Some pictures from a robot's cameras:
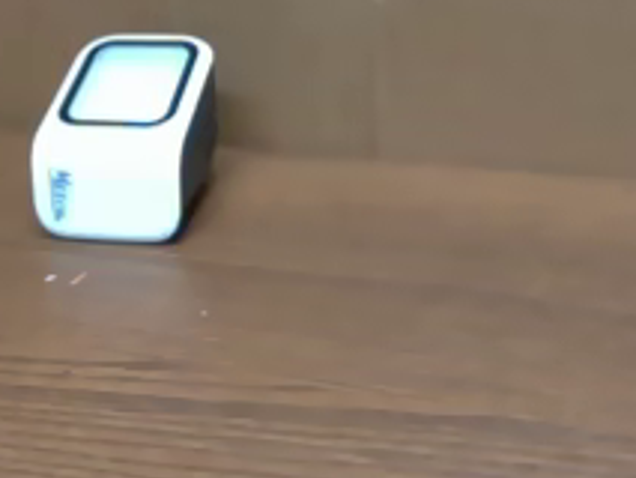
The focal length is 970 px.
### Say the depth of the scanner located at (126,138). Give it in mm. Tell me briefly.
542 millimetres from the camera.

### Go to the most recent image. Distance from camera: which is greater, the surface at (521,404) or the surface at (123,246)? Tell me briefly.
It would be the surface at (123,246).

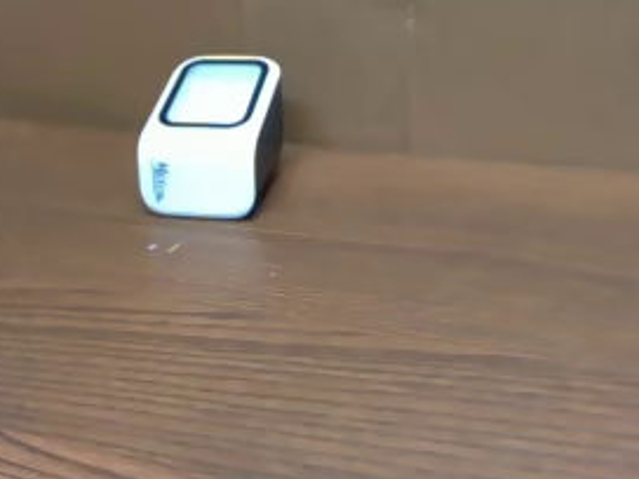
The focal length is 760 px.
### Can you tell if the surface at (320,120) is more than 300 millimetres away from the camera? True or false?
true

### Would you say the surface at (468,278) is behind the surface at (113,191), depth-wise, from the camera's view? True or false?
false

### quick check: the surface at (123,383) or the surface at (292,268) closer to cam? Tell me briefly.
Going with the surface at (123,383).

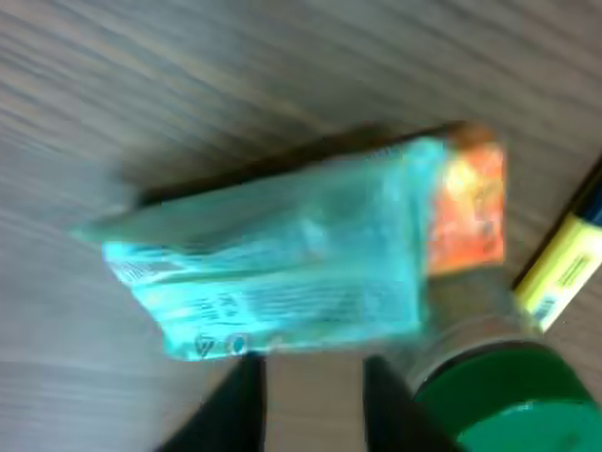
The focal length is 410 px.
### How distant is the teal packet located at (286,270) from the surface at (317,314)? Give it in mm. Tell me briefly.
Just about 23 millimetres.

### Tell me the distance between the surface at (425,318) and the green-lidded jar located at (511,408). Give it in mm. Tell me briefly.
I get 45 millimetres.

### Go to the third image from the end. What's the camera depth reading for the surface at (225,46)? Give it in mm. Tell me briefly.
Roughly 661 millimetres.

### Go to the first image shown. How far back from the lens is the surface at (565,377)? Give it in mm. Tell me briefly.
433 millimetres, roughly.

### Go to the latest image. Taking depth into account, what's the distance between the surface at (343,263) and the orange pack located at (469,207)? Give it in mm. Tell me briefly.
51 millimetres

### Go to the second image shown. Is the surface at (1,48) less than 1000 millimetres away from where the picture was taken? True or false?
true

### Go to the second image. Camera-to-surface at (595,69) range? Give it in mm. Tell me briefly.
It's 567 millimetres away.

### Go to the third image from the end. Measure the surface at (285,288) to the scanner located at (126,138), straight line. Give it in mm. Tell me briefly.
Around 127 millimetres.

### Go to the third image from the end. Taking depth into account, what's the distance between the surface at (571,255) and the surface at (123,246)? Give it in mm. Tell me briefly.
Roughly 250 millimetres.

